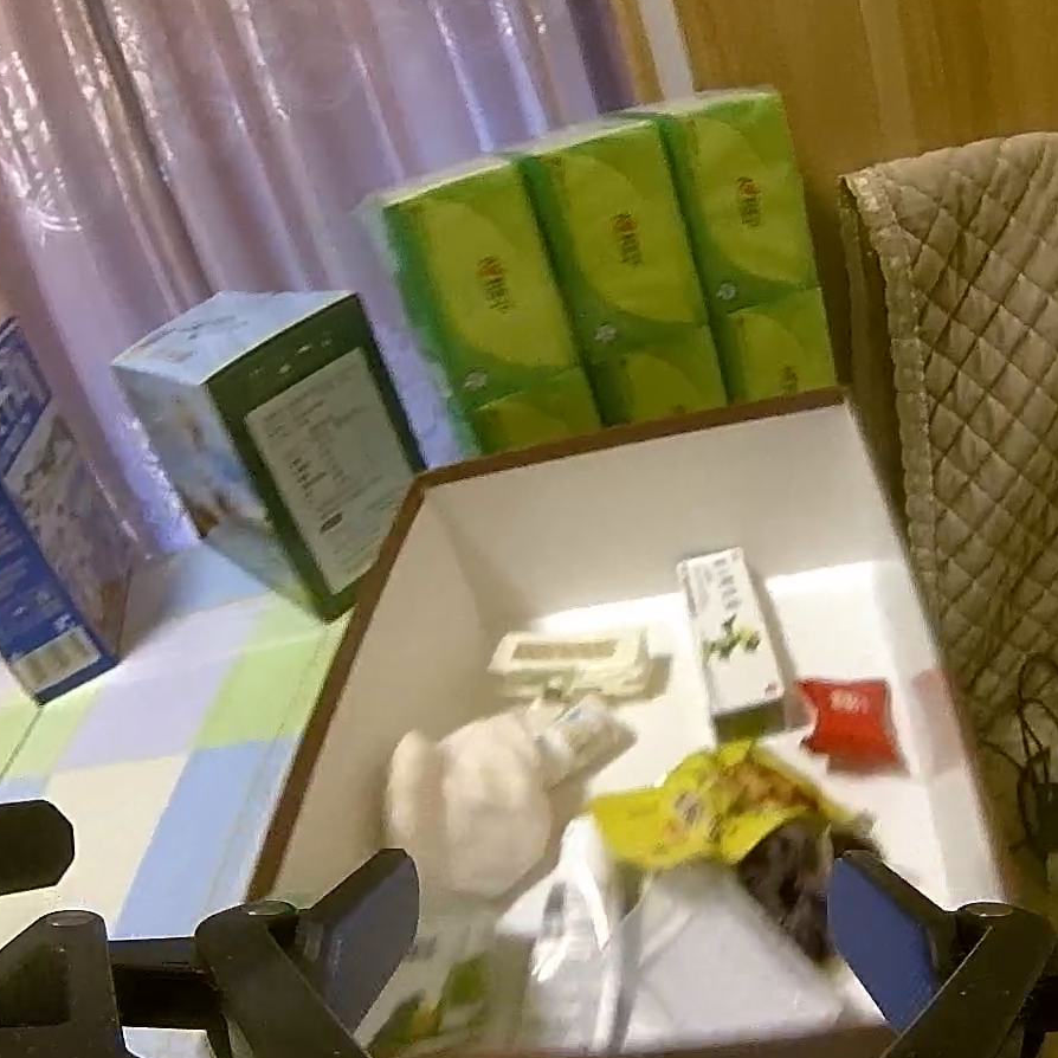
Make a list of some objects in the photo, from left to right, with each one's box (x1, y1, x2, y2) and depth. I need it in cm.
1. green tissue pack: [112, 291, 422, 619], 53.2 cm
2. green tissue pack: [369, 156, 599, 453], 45.1 cm
3. white plush toy: [385, 699, 631, 899], 38.6 cm
4. green tissue pack: [515, 118, 708, 366], 45.2 cm
5. yellow snack bag: [589, 741, 852, 870], 37.3 cm
6. green tissue pack: [589, 325, 727, 426], 53.2 cm
7. green tissue pack: [639, 89, 818, 314], 47.3 cm
8. green tissue pack: [716, 289, 837, 402], 54.3 cm
9. red small packet: [798, 679, 903, 772], 39.6 cm

